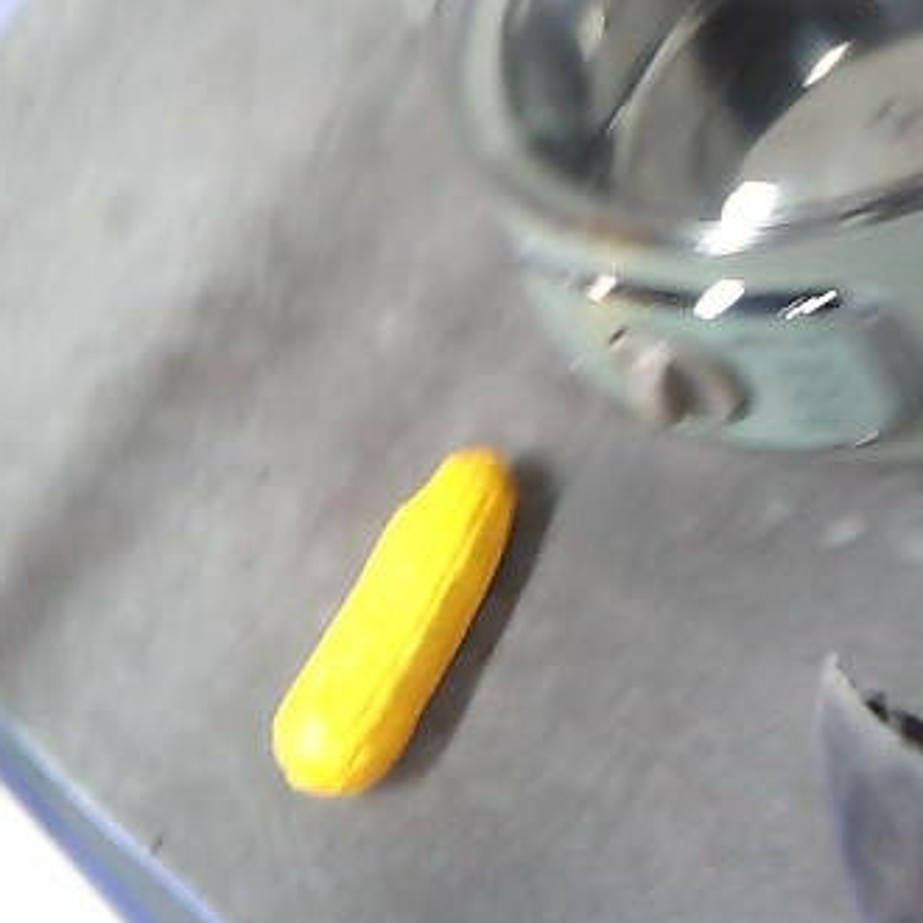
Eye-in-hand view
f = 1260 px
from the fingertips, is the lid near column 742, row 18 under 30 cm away no
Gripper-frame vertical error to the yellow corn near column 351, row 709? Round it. 6 in down
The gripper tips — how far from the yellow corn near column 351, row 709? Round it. 11 in
